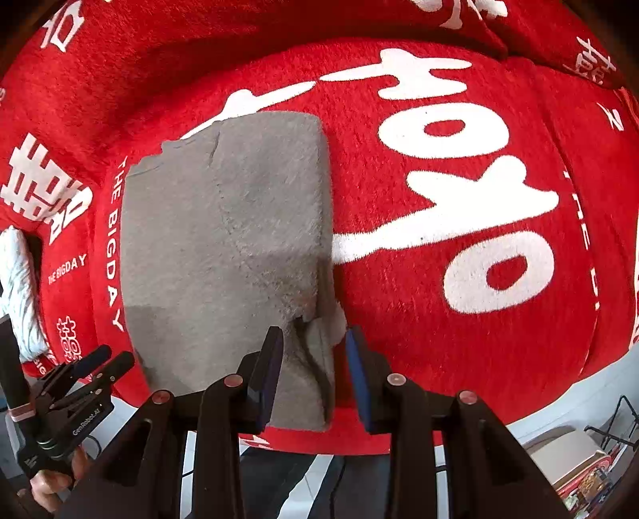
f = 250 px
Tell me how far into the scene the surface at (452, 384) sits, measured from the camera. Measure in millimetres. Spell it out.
One hundred seventy-two millimetres.

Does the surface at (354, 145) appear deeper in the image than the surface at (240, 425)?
Yes.

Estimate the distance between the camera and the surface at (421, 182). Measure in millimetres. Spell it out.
One hundred eighty-two millimetres.

